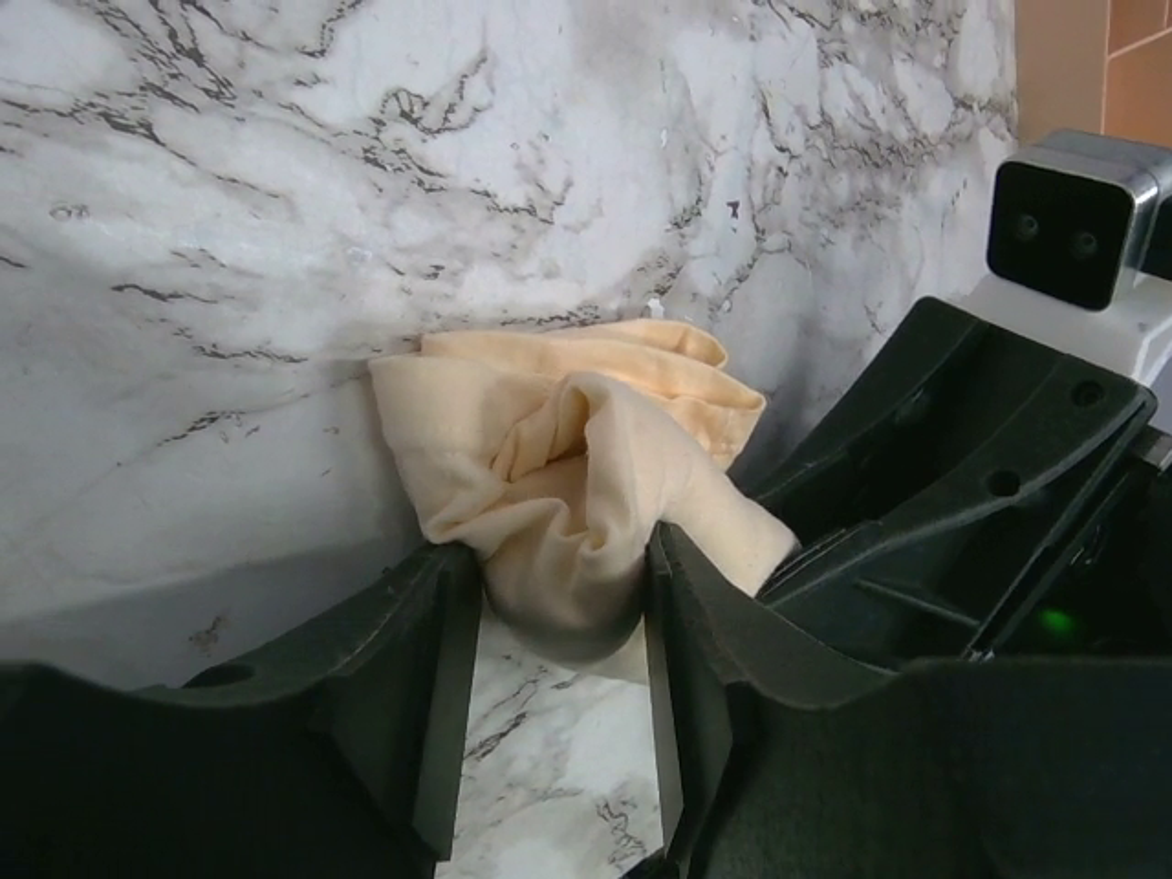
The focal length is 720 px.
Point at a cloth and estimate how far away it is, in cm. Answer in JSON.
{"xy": [542, 447], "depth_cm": 14.3}
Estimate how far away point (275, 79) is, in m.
0.11
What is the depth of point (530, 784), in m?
0.19
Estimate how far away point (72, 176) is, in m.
0.09
